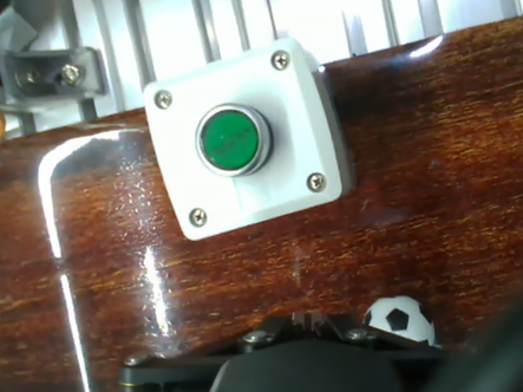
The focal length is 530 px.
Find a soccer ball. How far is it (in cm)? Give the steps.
Position in the image: (397, 315)
Endpoints: (370, 306), (433, 326)
Size in pixels = sqrt((433 - 370)**2 + (326 - 306)**2) = 66 px
Actual size ~ 3.2 cm
Depth = focal length * actual size / size in pixels = 530 * 3.2 / 66 = 25.7 cm
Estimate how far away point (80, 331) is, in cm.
31.5
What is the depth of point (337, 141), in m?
0.229
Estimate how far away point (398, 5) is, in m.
0.283
